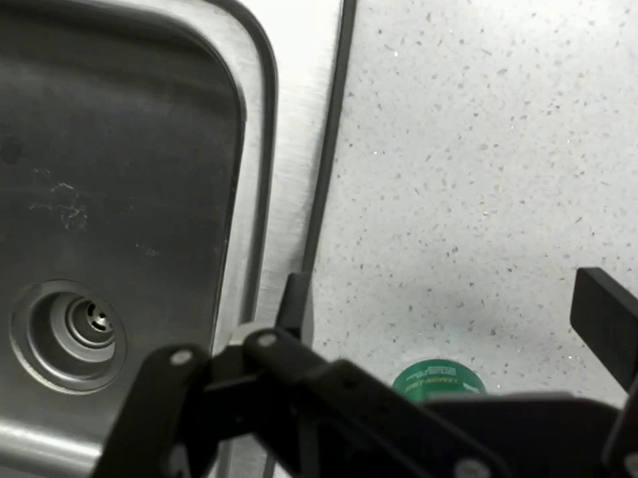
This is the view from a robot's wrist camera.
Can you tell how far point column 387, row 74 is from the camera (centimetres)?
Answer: Roughly 24.5 centimetres.
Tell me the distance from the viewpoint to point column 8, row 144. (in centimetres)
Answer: I'd say 41.7 centimetres.
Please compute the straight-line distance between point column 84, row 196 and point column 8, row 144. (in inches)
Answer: Straight line: 2.9 inches.
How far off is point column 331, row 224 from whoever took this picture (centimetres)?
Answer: Close to 26.8 centimetres.
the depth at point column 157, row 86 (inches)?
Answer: Its depth is about 15.1 inches.
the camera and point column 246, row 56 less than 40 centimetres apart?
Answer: Yes.
